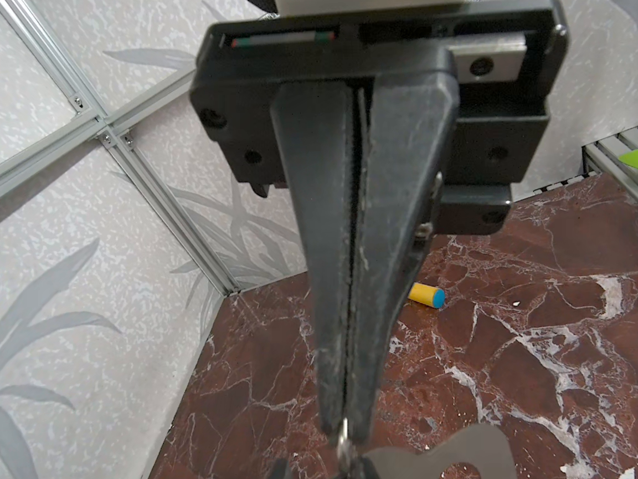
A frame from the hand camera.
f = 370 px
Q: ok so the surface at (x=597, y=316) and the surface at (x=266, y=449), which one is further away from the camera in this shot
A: The surface at (x=266, y=449) is further.
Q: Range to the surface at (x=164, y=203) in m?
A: Close to 0.743 m.
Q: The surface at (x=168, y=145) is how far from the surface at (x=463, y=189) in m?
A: Around 0.670 m, point to point.
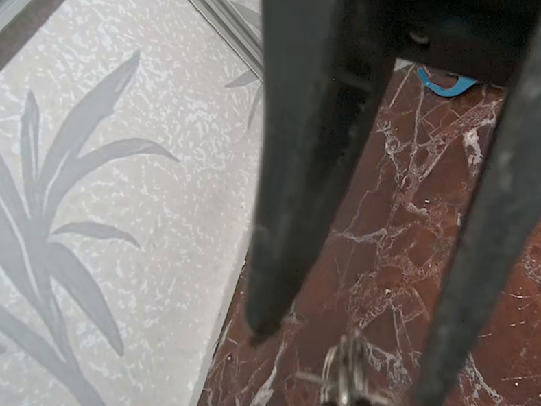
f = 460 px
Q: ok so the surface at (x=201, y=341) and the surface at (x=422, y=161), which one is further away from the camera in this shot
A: The surface at (x=201, y=341) is further.
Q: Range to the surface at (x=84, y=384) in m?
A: Close to 0.537 m.
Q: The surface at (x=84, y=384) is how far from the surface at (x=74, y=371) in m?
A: Around 0.017 m, point to point.
